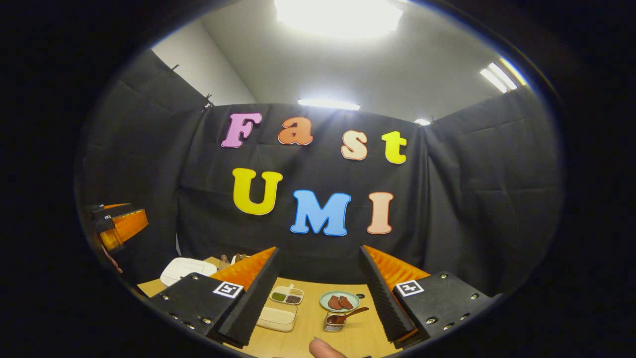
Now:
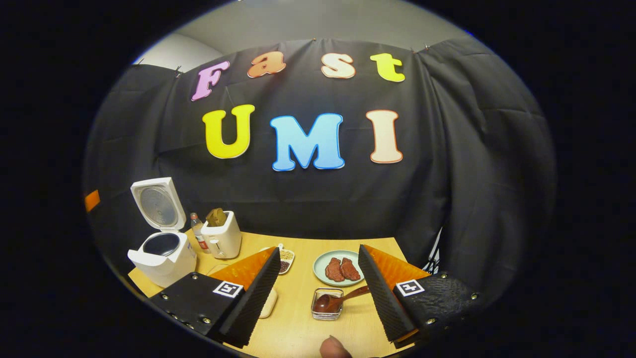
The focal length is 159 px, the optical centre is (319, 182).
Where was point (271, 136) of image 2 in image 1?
[292, 204]
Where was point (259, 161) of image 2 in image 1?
[279, 221]
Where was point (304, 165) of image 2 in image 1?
[315, 231]
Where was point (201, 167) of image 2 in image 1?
[225, 213]
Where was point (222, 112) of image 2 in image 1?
[253, 172]
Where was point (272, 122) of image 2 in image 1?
[295, 193]
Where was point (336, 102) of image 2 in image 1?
[348, 181]
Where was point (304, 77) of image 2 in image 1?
[326, 153]
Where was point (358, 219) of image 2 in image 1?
[351, 272]
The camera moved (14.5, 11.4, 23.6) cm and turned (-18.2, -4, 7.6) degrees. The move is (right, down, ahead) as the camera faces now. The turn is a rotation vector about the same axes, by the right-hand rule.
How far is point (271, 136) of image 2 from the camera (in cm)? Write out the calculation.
Match in image 1: (292, 204)
Lens distortion: too large to triangulate
Depth ~ 72.9 cm
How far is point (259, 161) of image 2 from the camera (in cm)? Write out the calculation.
Match in image 1: (279, 221)
Lens distortion: too large to triangulate
Depth ~ 75.5 cm
